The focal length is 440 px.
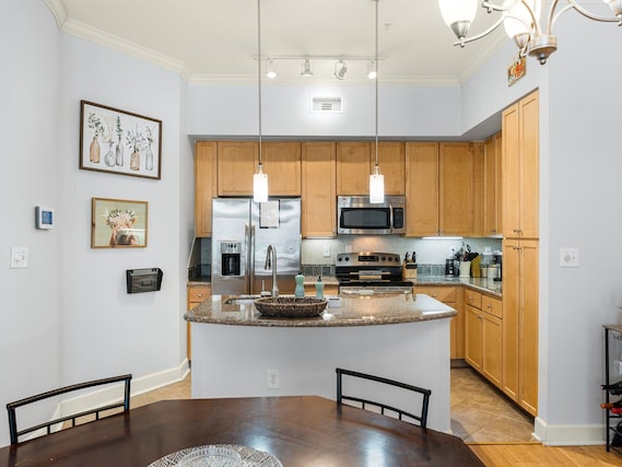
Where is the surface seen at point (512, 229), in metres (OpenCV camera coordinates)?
(1.49, -0.03, 3.22)

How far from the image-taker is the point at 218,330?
2.55 meters

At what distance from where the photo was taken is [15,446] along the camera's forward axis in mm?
1194

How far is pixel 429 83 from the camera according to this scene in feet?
14.4

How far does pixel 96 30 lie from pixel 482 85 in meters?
3.17

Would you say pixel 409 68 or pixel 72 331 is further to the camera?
pixel 409 68

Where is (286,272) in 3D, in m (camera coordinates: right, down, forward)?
(-0.23, 0.38, 4.25)

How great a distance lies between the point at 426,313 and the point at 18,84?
8.75 feet

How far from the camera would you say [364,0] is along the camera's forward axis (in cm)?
293

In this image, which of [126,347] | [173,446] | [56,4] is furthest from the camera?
[126,347]

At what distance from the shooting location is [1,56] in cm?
240

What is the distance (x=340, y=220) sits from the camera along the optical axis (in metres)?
4.55

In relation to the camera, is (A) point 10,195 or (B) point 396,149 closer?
(A) point 10,195

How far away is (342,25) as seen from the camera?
329 cm

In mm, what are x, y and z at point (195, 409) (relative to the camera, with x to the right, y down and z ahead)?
(-382, 581, 1458)

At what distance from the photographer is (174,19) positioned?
324cm

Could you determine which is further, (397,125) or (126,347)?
(397,125)

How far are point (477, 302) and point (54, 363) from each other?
340 centimetres

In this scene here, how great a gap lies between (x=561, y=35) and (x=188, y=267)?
3552 millimetres

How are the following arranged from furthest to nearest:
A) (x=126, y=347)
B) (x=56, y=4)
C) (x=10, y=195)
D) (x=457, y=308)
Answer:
(x=457, y=308) → (x=126, y=347) → (x=56, y=4) → (x=10, y=195)

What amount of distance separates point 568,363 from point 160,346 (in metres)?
3.17

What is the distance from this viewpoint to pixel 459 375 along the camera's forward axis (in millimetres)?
4166

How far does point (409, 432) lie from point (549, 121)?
2.30 meters
